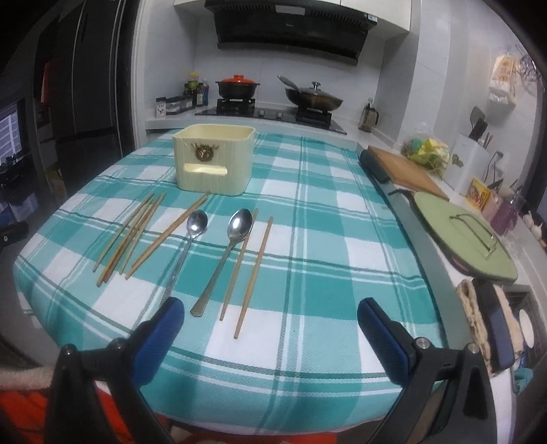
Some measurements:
point (334, 242) range from camera (m) ... 0.362
point (102, 218) depth (from camera) (m) ... 0.337
straight-line distance point (102, 218) to point (112, 192) (m) ... 0.109
larger camera distance point (200, 104) or point (288, 381) ... point (200, 104)
point (232, 62) z distance from camera (m) ... 1.037
point (103, 172) observed depth (m) ... 0.483
